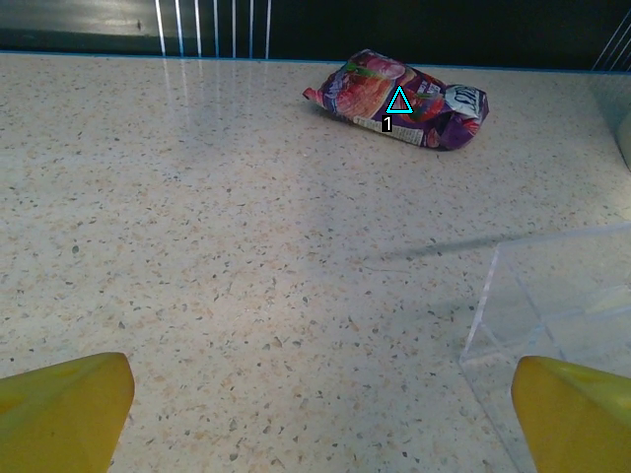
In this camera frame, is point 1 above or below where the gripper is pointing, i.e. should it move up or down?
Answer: up
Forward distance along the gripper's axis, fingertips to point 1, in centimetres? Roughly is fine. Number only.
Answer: 25
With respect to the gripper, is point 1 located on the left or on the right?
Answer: right
